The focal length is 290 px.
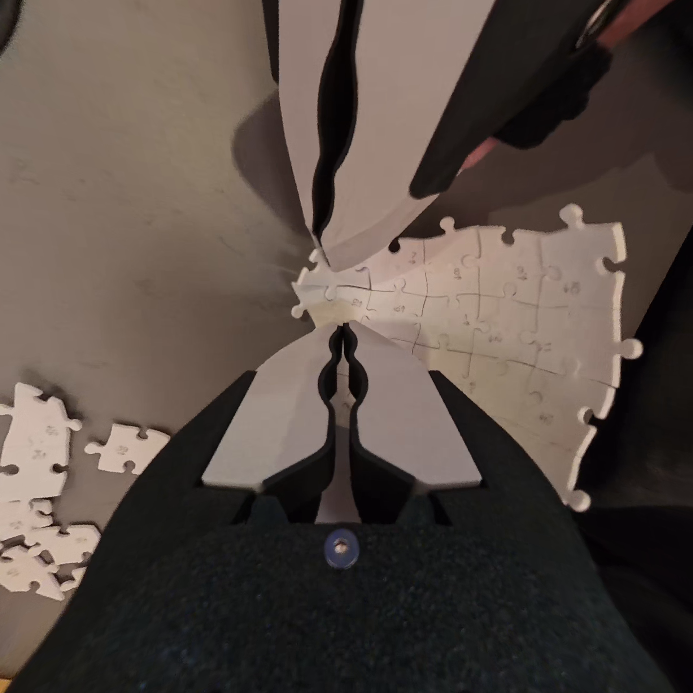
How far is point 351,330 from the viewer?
11.6cm

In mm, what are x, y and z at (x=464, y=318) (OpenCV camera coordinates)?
(53, -13, 131)

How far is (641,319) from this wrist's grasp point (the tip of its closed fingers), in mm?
190

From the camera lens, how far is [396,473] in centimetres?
6.5

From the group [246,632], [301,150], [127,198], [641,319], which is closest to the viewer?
[246,632]

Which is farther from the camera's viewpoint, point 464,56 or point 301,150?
point 301,150

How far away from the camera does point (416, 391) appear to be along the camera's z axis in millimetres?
87

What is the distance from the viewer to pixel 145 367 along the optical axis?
0.141m

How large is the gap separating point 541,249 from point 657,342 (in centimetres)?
14.4

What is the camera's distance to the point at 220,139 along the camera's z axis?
0.394 ft

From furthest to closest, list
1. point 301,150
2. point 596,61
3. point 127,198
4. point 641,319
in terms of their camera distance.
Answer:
1. point 641,319
2. point 127,198
3. point 301,150
4. point 596,61

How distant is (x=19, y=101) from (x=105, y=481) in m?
0.167

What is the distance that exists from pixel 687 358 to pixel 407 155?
210 millimetres

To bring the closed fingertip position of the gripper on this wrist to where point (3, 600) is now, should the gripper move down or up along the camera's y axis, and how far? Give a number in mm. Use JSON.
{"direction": "down", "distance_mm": 151}

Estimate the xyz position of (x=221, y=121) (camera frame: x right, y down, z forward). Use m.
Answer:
(-0.051, -0.092, 0.119)

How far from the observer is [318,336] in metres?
0.113

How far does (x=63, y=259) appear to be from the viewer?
123 mm

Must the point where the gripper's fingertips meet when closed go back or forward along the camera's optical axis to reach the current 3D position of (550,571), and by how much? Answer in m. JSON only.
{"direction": "back", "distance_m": 0.094}

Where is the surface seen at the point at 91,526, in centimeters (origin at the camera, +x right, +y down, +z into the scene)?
(-13.8, 9.7, 15.7)

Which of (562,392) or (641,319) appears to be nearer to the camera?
(562,392)

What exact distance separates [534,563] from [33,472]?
207mm

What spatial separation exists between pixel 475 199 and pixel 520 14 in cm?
11.0

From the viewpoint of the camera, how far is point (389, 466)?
6.6 cm

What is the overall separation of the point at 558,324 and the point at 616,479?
0.172m

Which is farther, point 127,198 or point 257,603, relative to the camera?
point 127,198

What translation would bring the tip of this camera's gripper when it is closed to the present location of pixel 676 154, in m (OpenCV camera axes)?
(0.177, -0.092, 0.012)

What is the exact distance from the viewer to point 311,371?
9.5 centimetres
